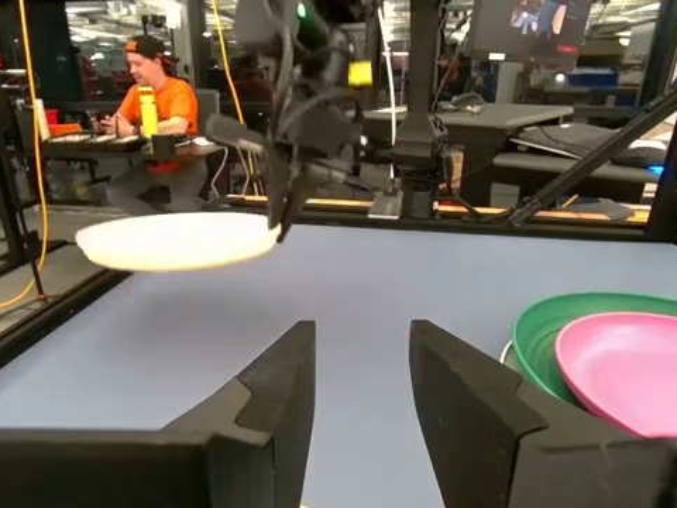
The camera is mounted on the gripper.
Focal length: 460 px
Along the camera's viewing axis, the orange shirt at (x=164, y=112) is 92.3 in out.
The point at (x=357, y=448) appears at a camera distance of 12.4 in.
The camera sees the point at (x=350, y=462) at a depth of 11.9 in.
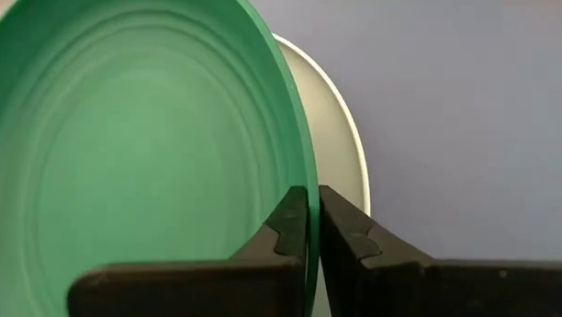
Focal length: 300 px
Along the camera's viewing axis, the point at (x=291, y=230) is 2.8 in out.
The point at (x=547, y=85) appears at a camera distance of 6.1 in.
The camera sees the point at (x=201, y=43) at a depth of 5.8 in.
